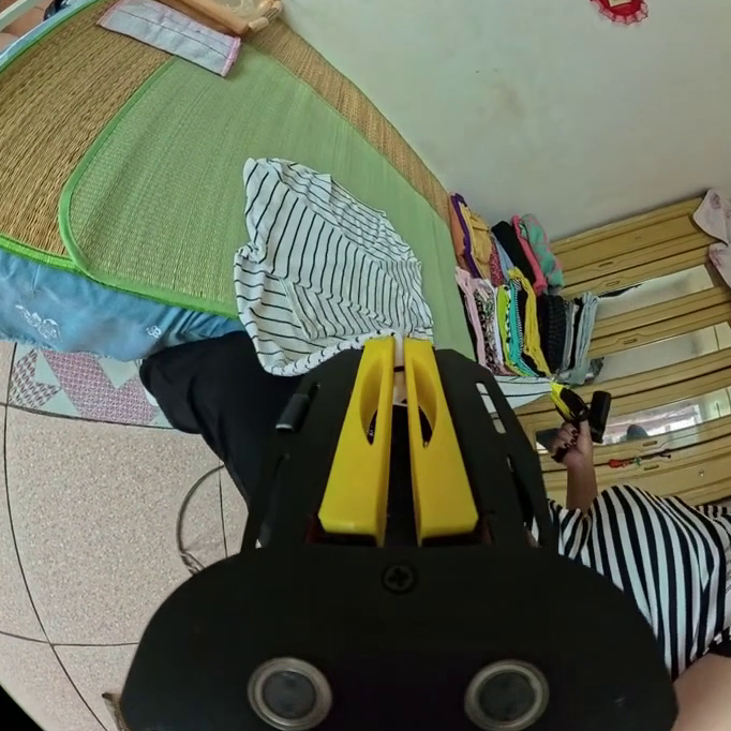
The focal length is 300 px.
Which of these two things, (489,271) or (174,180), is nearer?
(174,180)

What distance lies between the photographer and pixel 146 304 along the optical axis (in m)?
0.44

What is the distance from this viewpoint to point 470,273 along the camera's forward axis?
1.70 m

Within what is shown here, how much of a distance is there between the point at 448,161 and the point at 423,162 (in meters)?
0.16

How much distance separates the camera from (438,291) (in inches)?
54.10

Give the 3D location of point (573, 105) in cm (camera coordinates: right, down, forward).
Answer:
(116.8, -150.8, 105.4)

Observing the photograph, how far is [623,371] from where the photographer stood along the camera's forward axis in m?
1.86

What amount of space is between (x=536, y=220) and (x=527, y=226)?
100 millimetres

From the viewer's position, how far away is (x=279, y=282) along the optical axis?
25.54 inches

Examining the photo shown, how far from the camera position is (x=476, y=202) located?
196.8 cm

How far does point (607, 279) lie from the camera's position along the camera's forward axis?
6.455ft

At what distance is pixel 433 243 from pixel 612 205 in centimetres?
191.2

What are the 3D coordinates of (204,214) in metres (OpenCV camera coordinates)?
(-0.341, -0.303, 0.532)

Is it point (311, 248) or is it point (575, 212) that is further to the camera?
point (575, 212)

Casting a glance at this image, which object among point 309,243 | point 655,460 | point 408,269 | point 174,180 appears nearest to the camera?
point 174,180

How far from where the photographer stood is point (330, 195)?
84.7 cm

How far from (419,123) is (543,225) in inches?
59.32

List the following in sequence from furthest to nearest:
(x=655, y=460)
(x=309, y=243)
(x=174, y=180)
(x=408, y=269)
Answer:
(x=655, y=460)
(x=408, y=269)
(x=309, y=243)
(x=174, y=180)

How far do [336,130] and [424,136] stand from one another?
0.81 meters

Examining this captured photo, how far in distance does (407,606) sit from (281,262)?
69.5cm

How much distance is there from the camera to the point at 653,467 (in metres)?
1.56

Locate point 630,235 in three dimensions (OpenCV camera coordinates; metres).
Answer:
(2.297, -1.129, 1.821)
